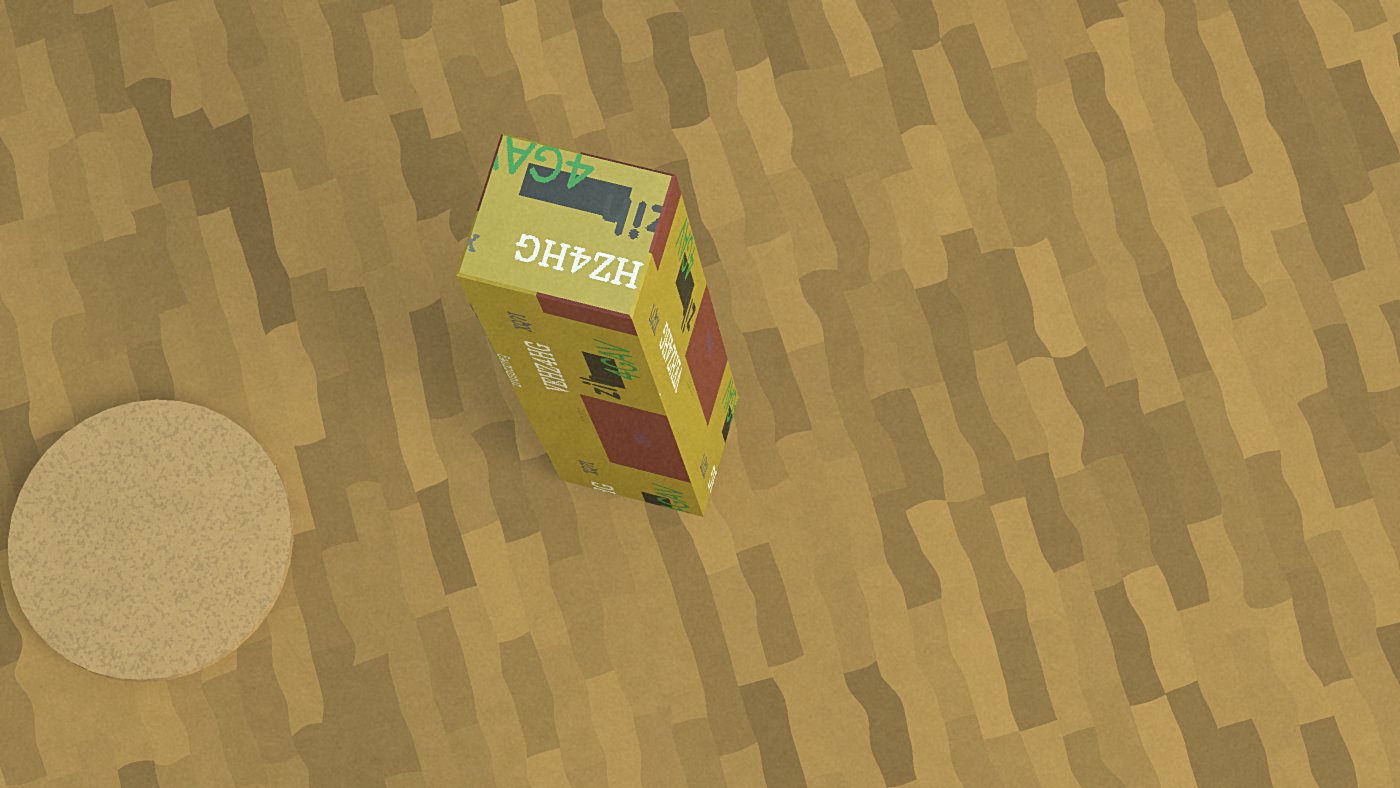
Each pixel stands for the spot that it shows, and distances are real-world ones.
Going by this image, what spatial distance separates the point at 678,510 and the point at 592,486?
2.7 cm

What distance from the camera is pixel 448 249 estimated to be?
99.5cm

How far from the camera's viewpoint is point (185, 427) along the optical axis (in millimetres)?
982

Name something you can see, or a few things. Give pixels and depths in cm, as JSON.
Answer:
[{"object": "box", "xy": [602, 321], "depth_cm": 78.8}]

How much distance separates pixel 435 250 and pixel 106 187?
10.8cm

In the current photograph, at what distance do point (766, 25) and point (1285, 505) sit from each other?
0.722 feet

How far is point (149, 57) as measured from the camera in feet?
3.357

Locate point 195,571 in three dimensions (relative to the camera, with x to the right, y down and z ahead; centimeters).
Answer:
(-15.2, 5.3, 96.9)

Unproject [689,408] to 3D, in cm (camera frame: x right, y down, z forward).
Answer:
(-0.3, 0.4, 89.1)

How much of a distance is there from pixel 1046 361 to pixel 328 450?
0.719ft

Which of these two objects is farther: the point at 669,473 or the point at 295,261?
the point at 295,261

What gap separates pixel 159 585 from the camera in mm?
969

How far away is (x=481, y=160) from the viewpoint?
1.003 metres

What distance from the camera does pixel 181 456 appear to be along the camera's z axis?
98.0 cm

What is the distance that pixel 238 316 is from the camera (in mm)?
995

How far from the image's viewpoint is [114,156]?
39.95 inches
